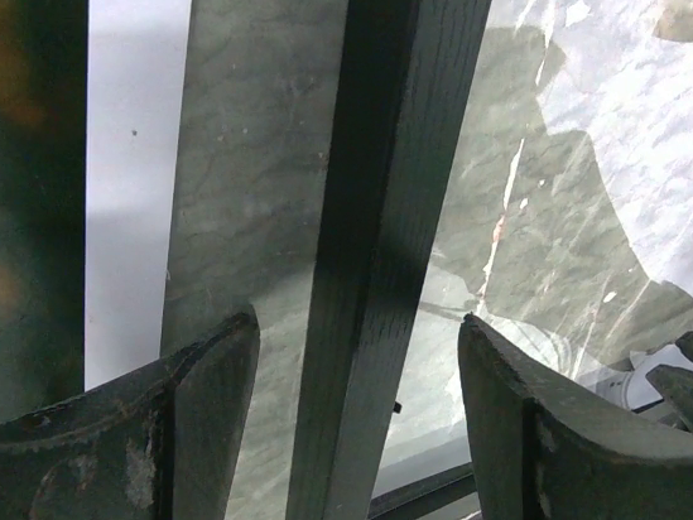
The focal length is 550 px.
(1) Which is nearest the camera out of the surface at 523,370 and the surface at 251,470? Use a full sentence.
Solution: The surface at 523,370 and the surface at 251,470 differ in depth, and the closer of them is the surface at 523,370.
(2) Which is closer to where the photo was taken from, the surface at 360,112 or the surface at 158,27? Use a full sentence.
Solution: Between the surface at 360,112 and the surface at 158,27, the lens is nearest to the surface at 158,27.
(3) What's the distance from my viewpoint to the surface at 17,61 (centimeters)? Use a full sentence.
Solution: Along the camera's viewing axis, the surface at 17,61 is 9.6 centimeters out.
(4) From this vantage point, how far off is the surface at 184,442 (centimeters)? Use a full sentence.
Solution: The image puts the surface at 184,442 at a depth of 9.7 centimeters.
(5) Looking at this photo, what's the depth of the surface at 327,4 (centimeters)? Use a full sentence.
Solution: From the viewpoint of this photo, the surface at 327,4 is 11.7 centimeters away.
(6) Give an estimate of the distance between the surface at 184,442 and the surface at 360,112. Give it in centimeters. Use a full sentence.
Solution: As the crow flies, the surface at 184,442 to the surface at 360,112 is 7.7 centimeters.
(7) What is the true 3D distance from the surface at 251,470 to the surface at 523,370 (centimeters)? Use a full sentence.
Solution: The surface at 251,470 and the surface at 523,370 are 12.1 centimeters apart.
